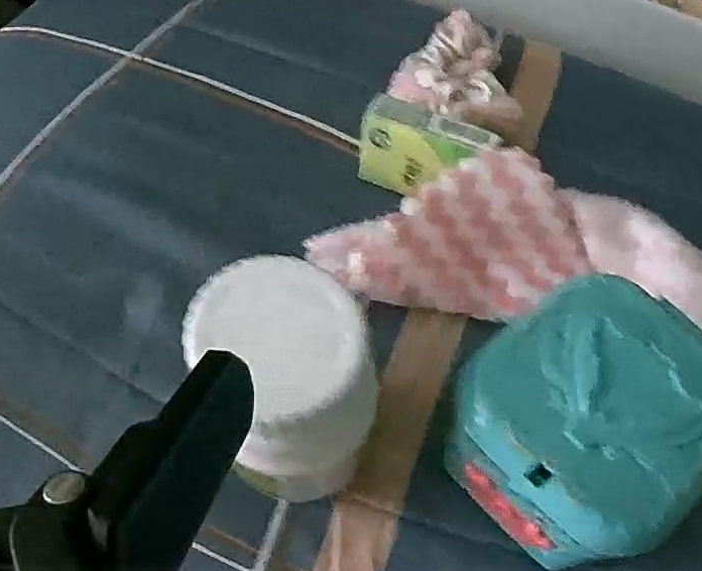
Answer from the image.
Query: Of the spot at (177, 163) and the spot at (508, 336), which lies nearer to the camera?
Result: the spot at (508, 336)
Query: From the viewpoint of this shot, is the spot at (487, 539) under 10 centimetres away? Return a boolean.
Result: false
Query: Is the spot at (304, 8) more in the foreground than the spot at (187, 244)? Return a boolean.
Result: false
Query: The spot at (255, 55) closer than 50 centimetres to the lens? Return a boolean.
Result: true
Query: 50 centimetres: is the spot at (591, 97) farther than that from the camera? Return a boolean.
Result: false
